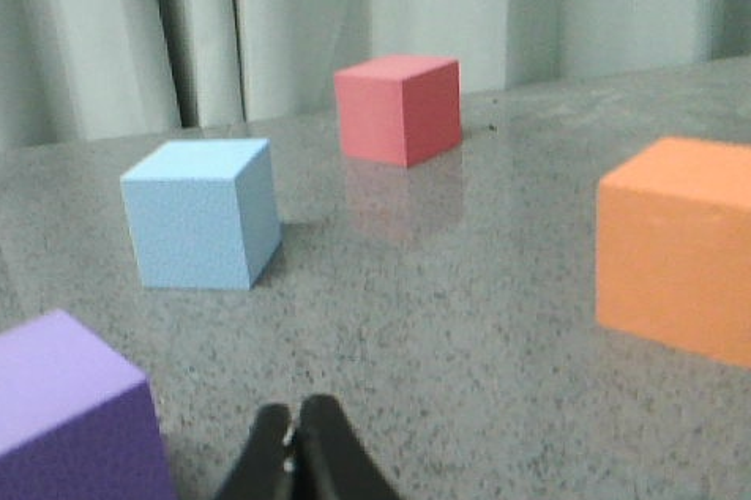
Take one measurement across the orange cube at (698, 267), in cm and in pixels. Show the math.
Actual size ≈ 8.8 cm
Edge pixels: (698, 139), (698, 354)
Apparent size = 354 − 139 = 215 px
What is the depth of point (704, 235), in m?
0.27
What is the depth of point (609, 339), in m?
0.31
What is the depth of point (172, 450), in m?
0.28
